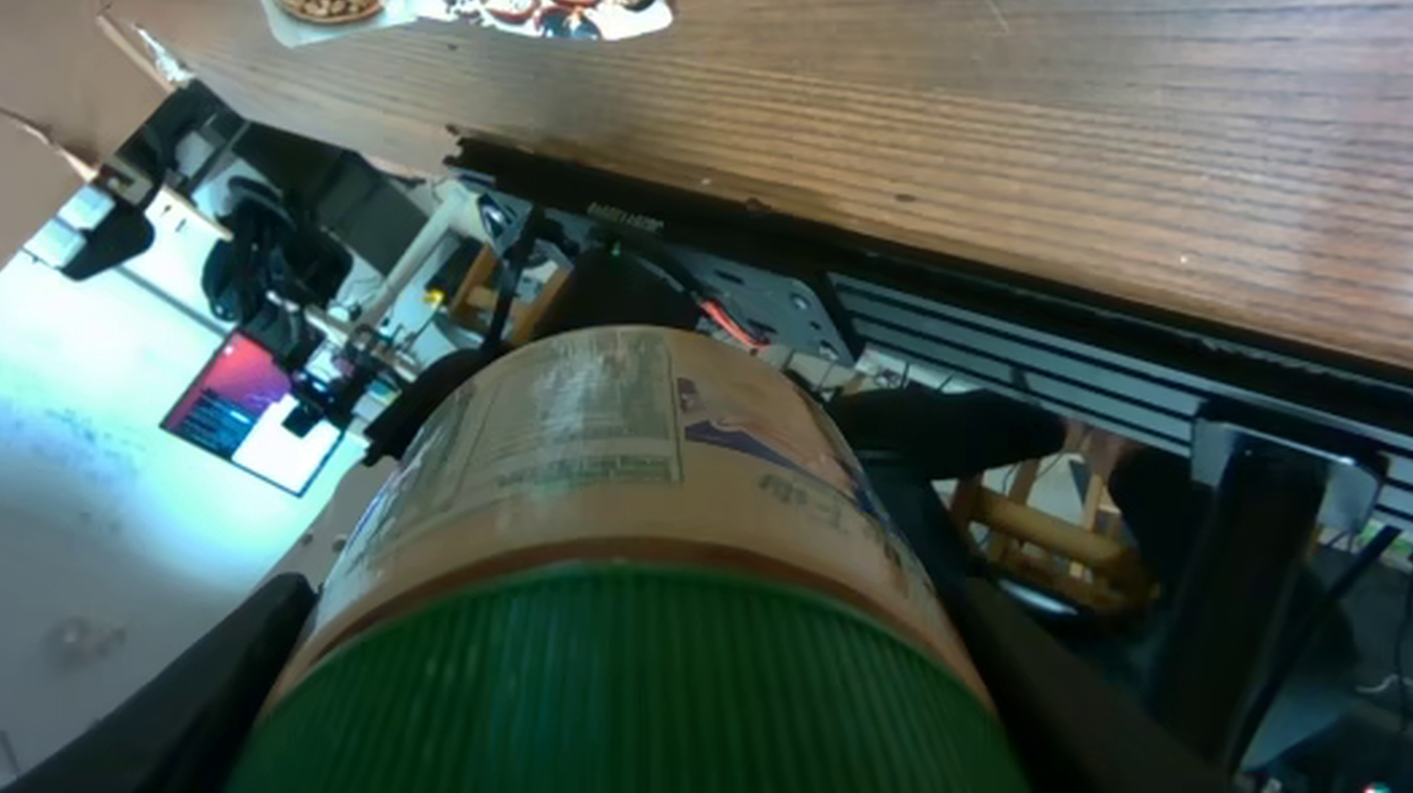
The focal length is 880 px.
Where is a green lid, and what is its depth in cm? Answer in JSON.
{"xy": [594, 675], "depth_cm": 5.6}
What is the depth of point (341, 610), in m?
0.070
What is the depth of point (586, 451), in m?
0.077
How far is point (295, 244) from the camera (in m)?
3.544
